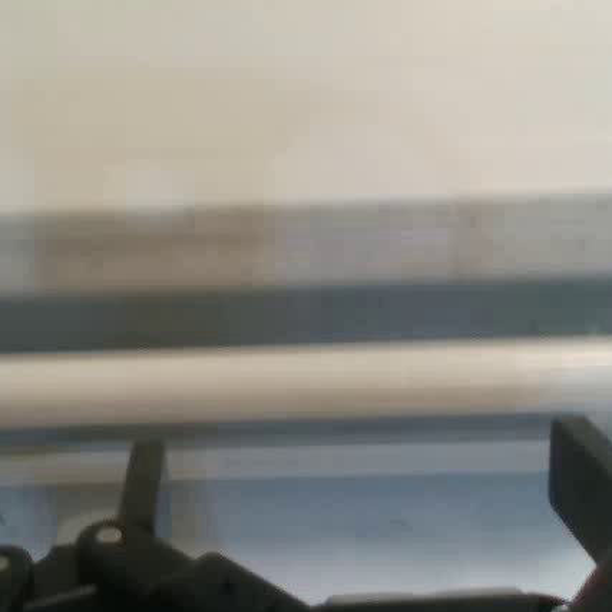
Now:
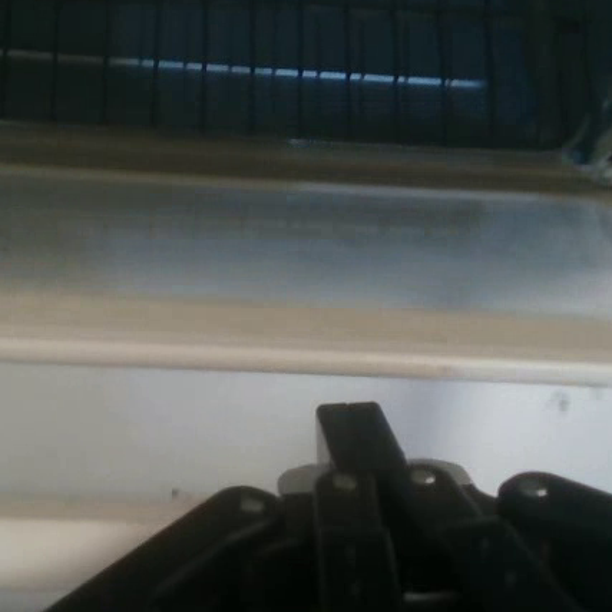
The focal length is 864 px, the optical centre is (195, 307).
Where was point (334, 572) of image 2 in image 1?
on the gripper
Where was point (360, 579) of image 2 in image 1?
on the gripper
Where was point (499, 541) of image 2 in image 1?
on the gripper
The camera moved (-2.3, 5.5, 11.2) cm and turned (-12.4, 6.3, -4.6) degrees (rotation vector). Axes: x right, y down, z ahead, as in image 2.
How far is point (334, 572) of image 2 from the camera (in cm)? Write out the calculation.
In image 1: it moves with the camera, so can't triangulate
Depth ~ 10.6 cm
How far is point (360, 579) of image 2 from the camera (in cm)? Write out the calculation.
In image 1: it moves with the camera, so can't triangulate
Depth ~ 10.4 cm
